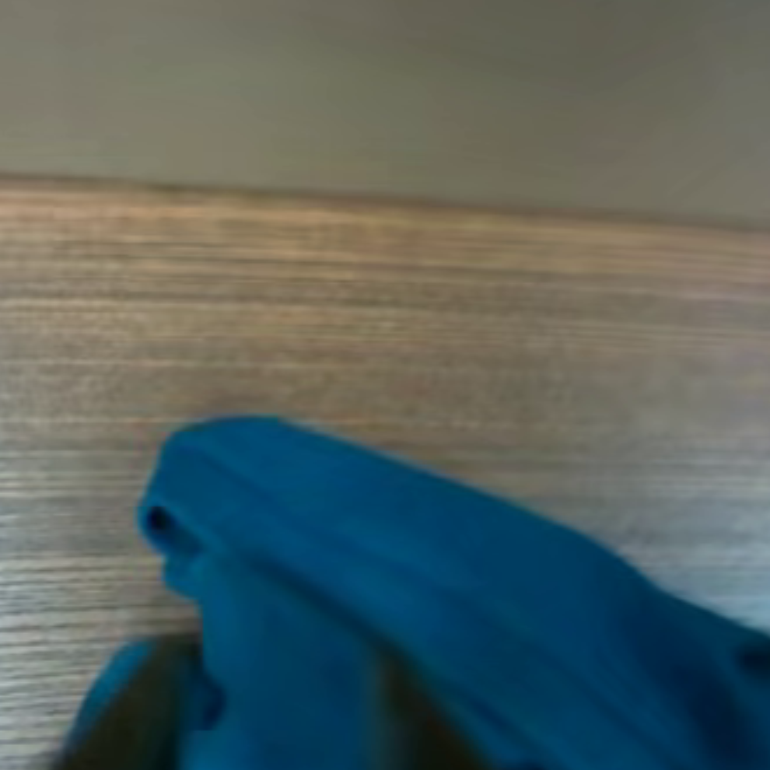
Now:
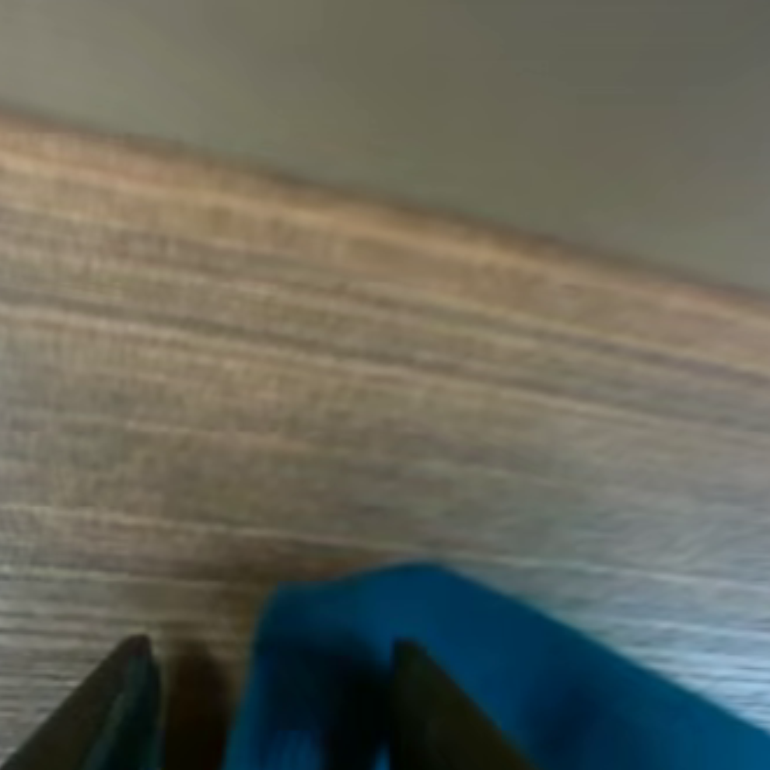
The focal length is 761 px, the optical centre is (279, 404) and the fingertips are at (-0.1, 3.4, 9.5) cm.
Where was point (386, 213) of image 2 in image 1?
[241, 198]
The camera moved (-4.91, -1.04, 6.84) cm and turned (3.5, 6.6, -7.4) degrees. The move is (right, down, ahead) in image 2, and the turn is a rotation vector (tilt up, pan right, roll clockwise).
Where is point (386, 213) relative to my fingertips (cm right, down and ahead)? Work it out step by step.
In image 1: (241, 198)
Lens distortion: small
Without the rotation = (241, 198) rotated by (-3.5, -6.6, 7.4) degrees = (178, 236)
Disparity in x = 178 - 386 = -208 px
Pixels from centre = 178 - 279 = -101 px
Depth = (focal length * move right - pixels from centre * move ahead) / disparity = (761 * (-4.91) - (-101) * 6.84) / (-208) = (-3736.51 - (-690.84)) / (-208) = -3045.67 / (-208) = 14.6 cm
Right of the camera = (x - centre x) * depth / focal length = (386 - 279) * 14.6 / 761 = 2.1 cm
Down from the camera = (y - centre y) * depth / focal length = (213 - 404) * 14.6 / 761 = -3.7 cm
From the fingertips = (right, down, depth) - fingertips = (2.1, -3.7, 14.6) - (-0.1, 3.4, 9.5) = (2.2, -7.1, 5.1) cm
Is that point where the fingertips would close? no
